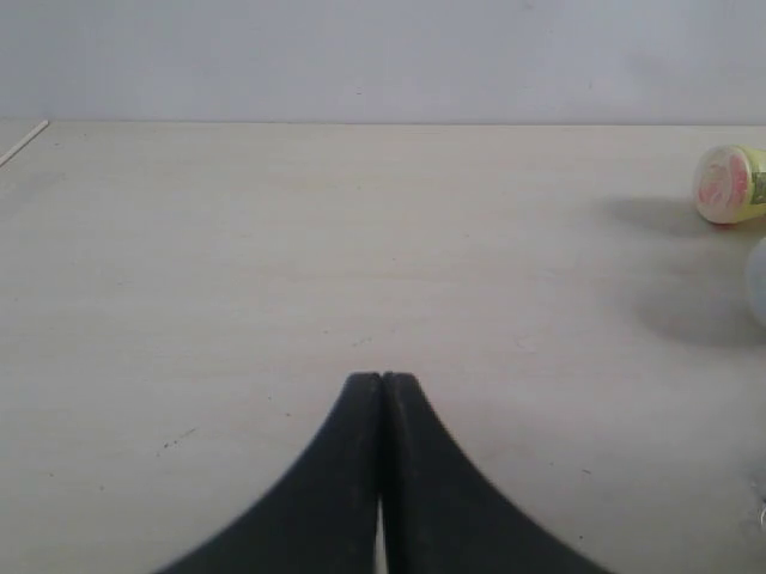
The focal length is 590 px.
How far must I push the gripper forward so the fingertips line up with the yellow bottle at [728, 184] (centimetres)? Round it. 34
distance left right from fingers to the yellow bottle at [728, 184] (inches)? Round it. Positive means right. +10
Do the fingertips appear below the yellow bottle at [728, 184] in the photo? yes
